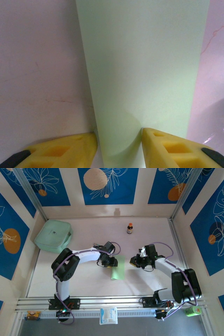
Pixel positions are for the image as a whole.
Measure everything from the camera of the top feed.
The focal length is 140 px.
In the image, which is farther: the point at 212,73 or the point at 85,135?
the point at 212,73

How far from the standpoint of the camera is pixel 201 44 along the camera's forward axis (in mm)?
102

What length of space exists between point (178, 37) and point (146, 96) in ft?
0.146

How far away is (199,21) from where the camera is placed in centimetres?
9.3

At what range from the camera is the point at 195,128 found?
14.1 cm

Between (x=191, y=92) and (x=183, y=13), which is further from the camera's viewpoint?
(x=191, y=92)

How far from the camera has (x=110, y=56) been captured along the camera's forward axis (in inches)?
2.88

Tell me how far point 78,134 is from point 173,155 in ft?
0.173

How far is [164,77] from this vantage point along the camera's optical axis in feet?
0.313

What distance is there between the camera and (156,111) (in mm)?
102

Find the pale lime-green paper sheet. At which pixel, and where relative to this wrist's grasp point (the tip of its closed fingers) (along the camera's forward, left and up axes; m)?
(140, 63), offset (-0.011, -0.015, 0.047)

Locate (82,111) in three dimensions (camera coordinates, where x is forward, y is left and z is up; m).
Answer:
(0.080, 0.017, -0.016)

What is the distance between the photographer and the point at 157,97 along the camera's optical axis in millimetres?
98

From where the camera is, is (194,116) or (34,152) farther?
(194,116)

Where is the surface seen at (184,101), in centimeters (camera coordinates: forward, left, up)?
(11.6, -6.1, -1.5)

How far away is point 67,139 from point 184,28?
100mm

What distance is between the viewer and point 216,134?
0.167 metres

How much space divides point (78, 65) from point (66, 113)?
28 mm
